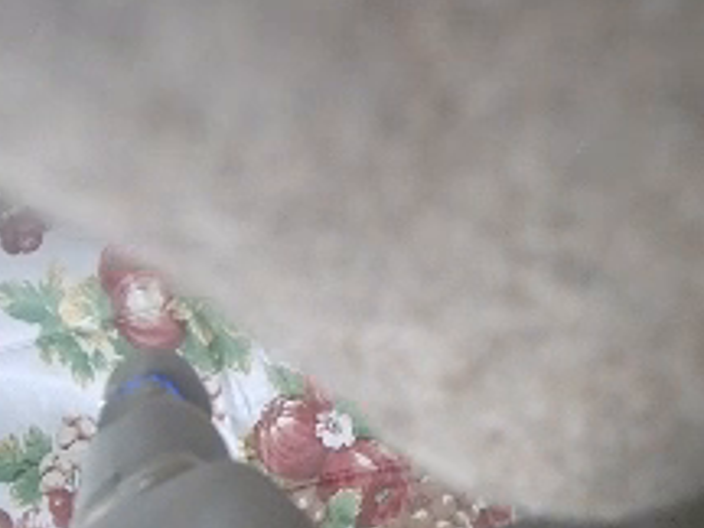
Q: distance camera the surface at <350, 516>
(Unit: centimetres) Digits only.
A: 56.7
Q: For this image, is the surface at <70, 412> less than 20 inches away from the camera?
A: no
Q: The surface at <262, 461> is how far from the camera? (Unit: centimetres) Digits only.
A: 59.1
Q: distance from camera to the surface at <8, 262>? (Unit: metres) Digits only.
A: 0.612
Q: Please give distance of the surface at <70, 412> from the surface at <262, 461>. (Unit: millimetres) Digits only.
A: 164
